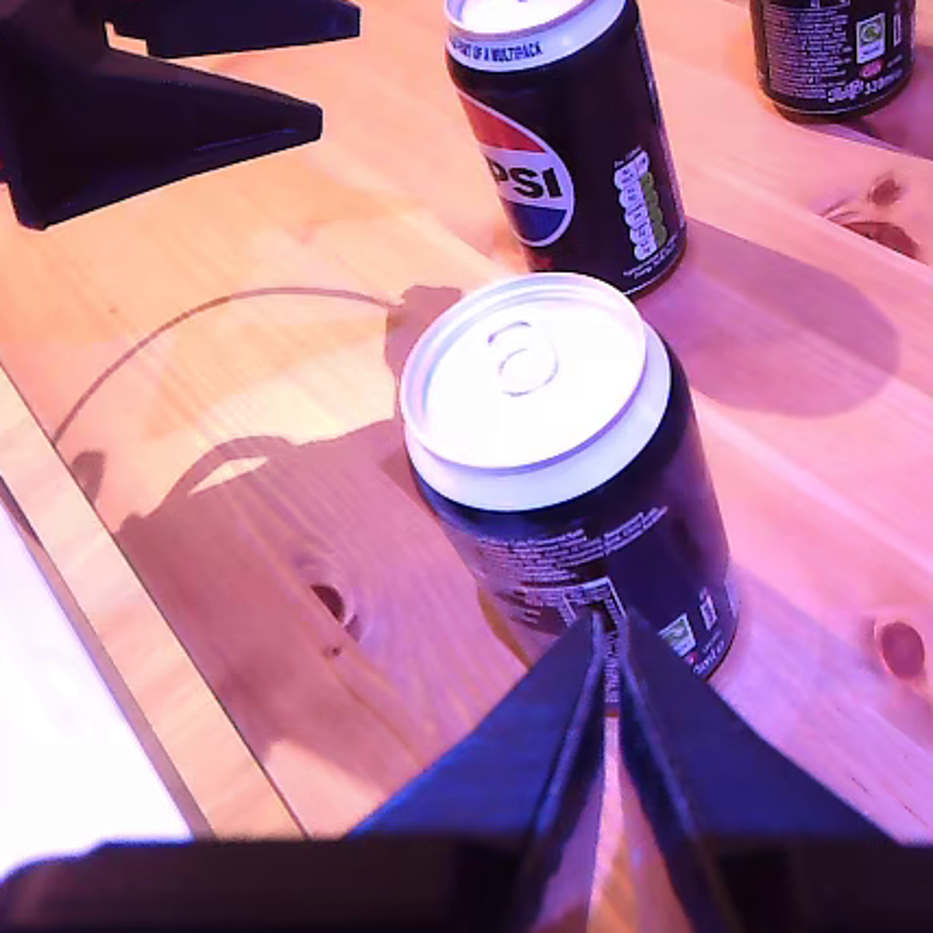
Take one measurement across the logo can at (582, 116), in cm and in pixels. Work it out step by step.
Actual size ≈ 6.2 cm
Edge pixels: (477, 142), (657, 99)
Size in the image = √((657 - 477)² + (142 - 99)²) = 185 px
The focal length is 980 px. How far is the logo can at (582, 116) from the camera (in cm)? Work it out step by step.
Distance = focal length · actual size / size in the image = 980 · 6.2 / 185 = 32.8 cm
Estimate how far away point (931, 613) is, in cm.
27.3
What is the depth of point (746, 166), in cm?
41.0
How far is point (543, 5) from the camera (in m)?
0.300
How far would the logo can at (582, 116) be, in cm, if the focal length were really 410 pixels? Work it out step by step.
Distance = focal length · actual size / size in the image = 410 · 6.2 / 185 = 13.7 cm
